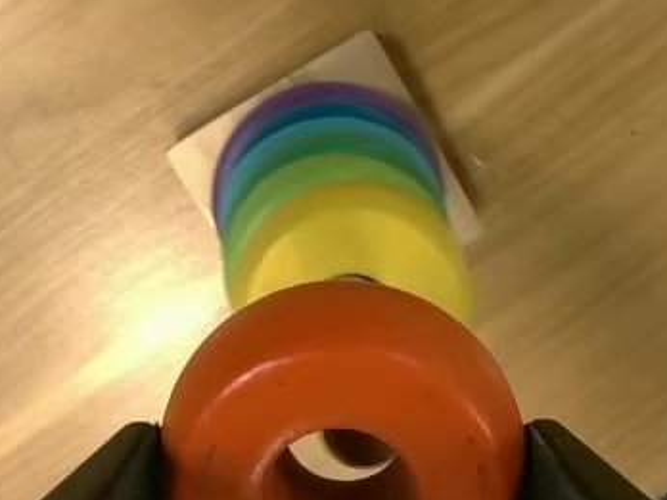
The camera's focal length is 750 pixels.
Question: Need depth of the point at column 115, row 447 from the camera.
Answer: Roughly 8.0 centimeters from the viewpoint.

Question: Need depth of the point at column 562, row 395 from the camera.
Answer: Roughly 31.1 centimeters from the viewpoint.

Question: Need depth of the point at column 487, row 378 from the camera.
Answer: Roughly 8.3 centimeters from the viewpoint.

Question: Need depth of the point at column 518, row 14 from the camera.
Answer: Roughly 27.2 centimeters from the viewpoint.

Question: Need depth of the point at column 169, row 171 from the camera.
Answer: Roughly 28.1 centimeters from the viewpoint.

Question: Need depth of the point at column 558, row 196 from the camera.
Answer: Roughly 29.0 centimeters from the viewpoint.

